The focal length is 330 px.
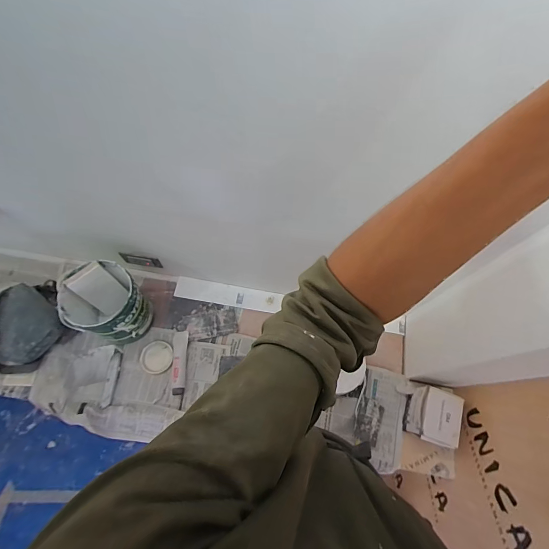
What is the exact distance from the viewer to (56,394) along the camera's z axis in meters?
0.864

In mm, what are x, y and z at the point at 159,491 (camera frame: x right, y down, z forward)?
(-63, 119, 182)

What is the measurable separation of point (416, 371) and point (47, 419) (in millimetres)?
1608

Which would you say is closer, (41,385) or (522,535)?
(522,535)

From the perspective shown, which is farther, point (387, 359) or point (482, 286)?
point (387, 359)

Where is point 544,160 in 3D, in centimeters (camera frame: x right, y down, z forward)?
(12.8, -5.4, 15.7)

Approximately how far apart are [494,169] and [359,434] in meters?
0.865

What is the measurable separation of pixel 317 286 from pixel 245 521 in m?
0.155

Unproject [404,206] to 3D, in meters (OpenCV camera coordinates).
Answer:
(0.083, -0.044, 0.214)

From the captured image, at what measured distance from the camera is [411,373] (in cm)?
95.2

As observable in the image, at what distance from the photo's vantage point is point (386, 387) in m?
0.957

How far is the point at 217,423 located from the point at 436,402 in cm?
80.5

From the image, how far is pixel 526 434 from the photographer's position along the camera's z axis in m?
0.825

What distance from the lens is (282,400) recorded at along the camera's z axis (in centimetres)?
22.2

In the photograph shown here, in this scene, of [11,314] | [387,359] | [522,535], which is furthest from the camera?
[387,359]

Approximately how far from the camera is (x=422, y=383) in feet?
3.043

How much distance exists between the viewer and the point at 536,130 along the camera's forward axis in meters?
0.155

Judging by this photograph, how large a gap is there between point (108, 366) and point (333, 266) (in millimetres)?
860

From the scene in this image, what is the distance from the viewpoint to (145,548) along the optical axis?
0.520 ft

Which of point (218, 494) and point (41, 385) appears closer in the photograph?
point (218, 494)

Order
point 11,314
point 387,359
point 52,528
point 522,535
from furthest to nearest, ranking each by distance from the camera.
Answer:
point 387,359, point 11,314, point 522,535, point 52,528

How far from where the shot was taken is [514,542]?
66.2 cm

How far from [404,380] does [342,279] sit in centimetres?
82.3
